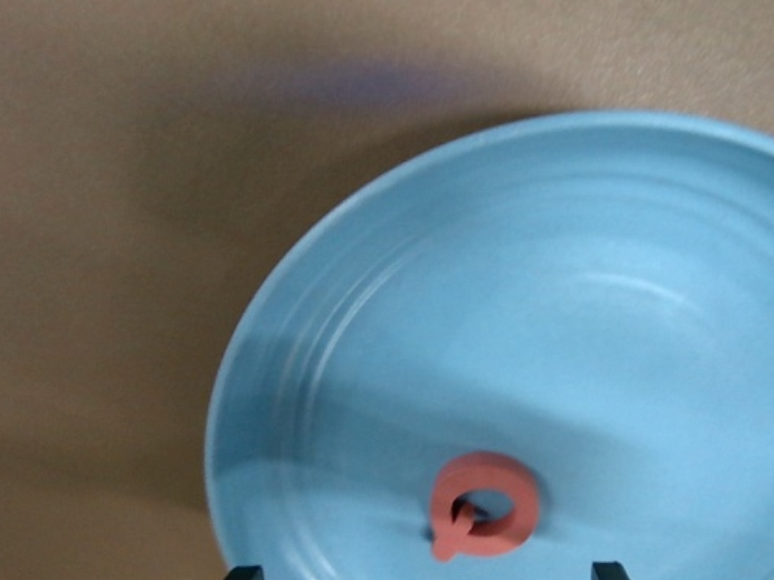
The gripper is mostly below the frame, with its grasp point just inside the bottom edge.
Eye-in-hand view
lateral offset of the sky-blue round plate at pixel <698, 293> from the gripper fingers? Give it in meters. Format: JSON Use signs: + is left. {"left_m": -0.071}
